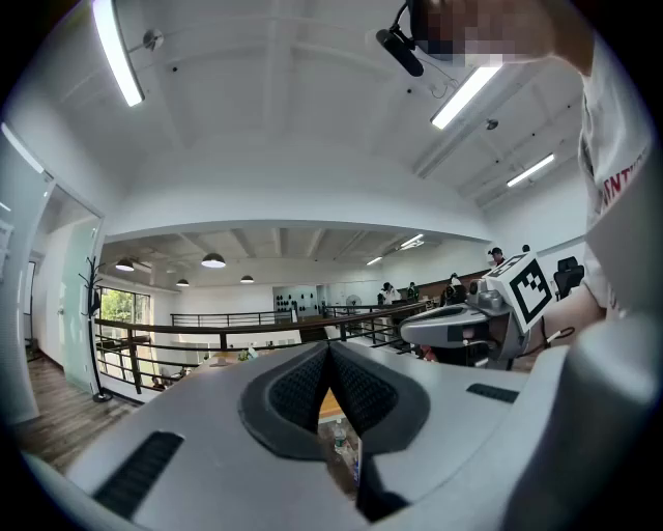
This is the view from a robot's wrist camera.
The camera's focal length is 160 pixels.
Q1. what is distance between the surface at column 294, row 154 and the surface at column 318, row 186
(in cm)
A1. 71.5 cm

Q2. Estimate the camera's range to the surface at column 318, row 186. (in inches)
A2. 79.8 in

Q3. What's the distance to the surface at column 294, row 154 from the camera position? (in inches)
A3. 81.3 in

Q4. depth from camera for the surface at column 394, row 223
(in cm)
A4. 220.9 cm

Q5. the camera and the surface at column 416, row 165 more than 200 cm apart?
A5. yes

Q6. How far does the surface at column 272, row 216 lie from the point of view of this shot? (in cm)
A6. 173.6 cm

